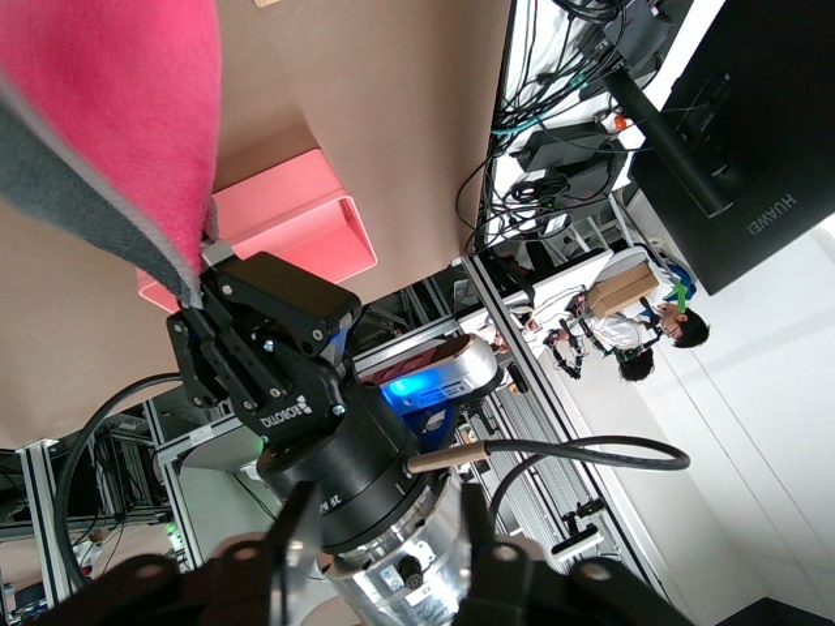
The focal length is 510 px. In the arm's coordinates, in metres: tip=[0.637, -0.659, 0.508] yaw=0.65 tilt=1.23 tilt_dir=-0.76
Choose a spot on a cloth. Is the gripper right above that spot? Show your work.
Cloth: at (118, 104)
Where the gripper would land: (186, 33)
Error right in the picture ≈ -0.037 m
Error up in the picture ≈ 0.003 m
Picture right, in the arm's axes = (cos(yaw), sin(yaw)) = (cos(0.65), sin(0.65)) = (0.796, 0.605)
Picture up, in the arm's axes = (-sin(yaw), cos(yaw)) = (-0.605, 0.796)
Move = error right × picture right + error up × picture up = -0.037 × (0.796, 0.605) + 0.003 × (-0.605, 0.796) = (-0.031, -0.020) m
New position = tip + move = (0.637, -0.659) + (-0.031, -0.020) = (0.606, -0.679) m
Length of the move = √((-0.031)² + (-0.020)²) = 0.037 m
Lined up (within 0.02 m)? 0.037 ≥ 0.02, so no
